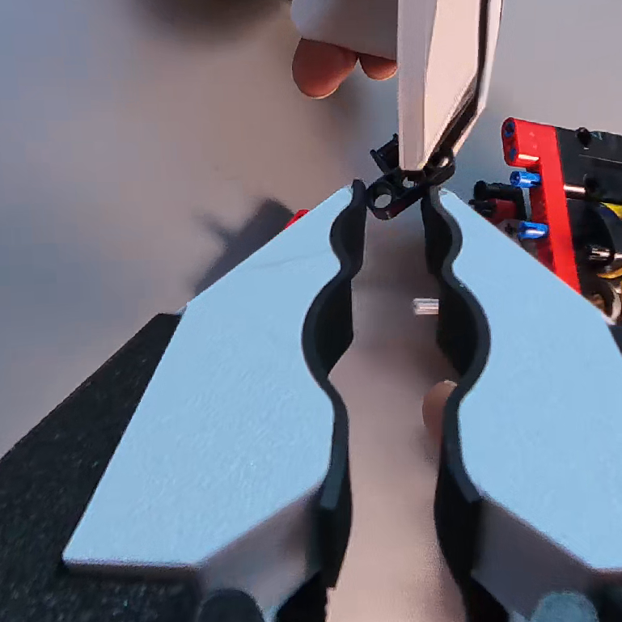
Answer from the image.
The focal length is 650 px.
For this image, determine the depth of the point at (195, 246). Tell me briefly. It's about 18.9 cm away.
I'd like the distance from the camera to the point at (477, 222). Tell me briefly. Close to 11.4 cm.
The point at (234, 239) nearer to the lens than the point at (539, 317)? Yes or no? no
Could you estimate how far the point at (202, 52) is from the camera? Tell me briefly. The depth is 20.2 cm.
Quick check: how far is the point at (539, 317) from the point at (176, 184)? Tell me briefly. They're about 12.8 cm apart.
How far apart are the point at (234, 239) and the point at (195, 246) in real space, point to point? Tell me briefly. About 1.2 cm, straight-line.
What is the depth value of the point at (591, 205)? Tell me briefly. It's 18.7 cm away.
